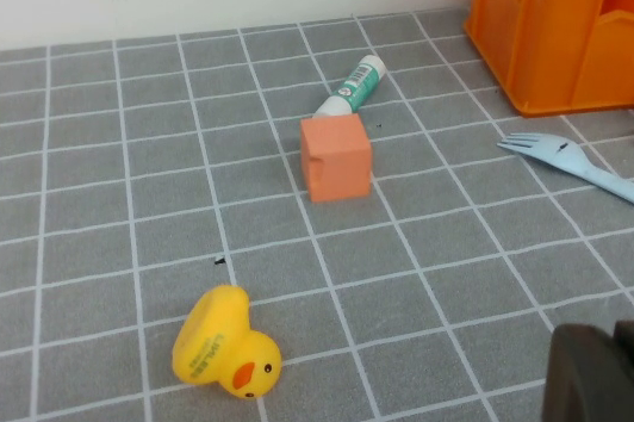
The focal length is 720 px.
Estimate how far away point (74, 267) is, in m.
0.40
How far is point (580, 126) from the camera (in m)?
0.49
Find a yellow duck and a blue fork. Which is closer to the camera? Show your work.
Yellow duck: pixel (217, 348), depth ≈ 30.8 cm
Blue fork: pixel (559, 151), depth ≈ 45.3 cm
Compare the depths: 30.8 < 45.3
Closer: yellow duck
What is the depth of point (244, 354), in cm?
31.4
